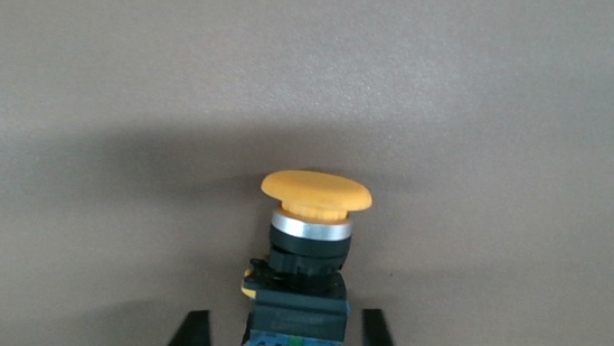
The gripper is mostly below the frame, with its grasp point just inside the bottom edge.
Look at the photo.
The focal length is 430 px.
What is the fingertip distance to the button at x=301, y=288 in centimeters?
1.9 centimetres
